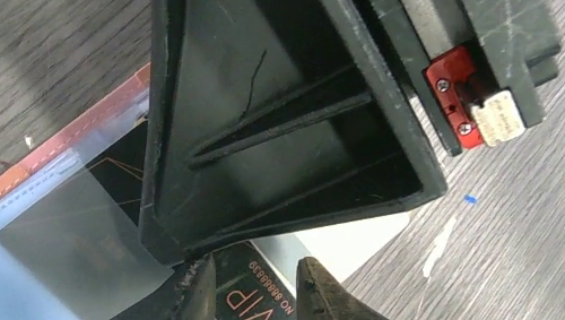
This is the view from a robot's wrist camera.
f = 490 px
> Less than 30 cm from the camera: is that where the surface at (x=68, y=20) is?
yes
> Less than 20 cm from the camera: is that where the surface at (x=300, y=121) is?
yes
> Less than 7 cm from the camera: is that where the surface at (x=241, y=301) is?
no
